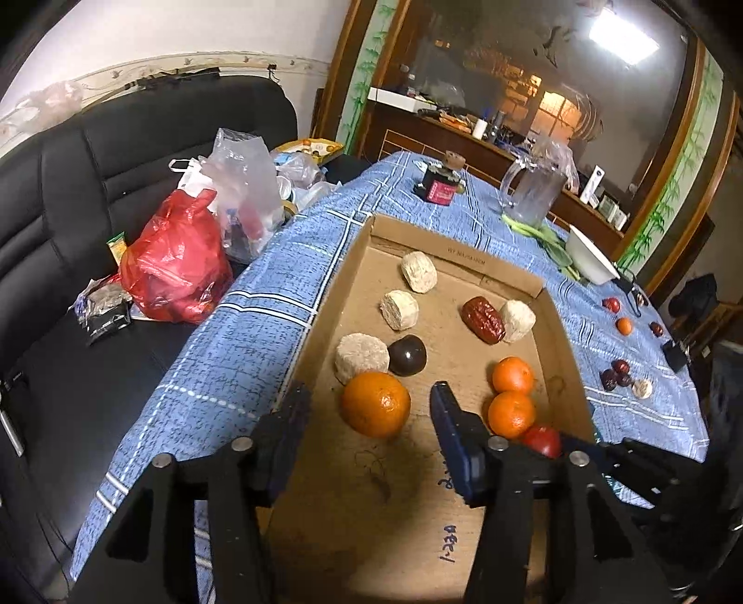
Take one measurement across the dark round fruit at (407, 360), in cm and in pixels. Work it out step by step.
Physical size ≈ 2.6 cm
Edge pixels: (406, 335), (408, 376)
Apparent size = √((408 - 406)² + (376 - 335)²) = 41 px
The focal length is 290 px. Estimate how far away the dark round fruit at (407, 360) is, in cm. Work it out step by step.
Depth = focal length × physical size / apparent size = 290 × 2.6 / 41 = 18.4 cm
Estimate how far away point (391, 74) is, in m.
0.933
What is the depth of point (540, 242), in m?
0.468
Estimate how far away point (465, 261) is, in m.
0.276
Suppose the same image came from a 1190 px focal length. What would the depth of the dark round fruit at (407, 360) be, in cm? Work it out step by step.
Depth = focal length × physical size / apparent size = 1190 × 2.6 / 41 = 75.5 cm
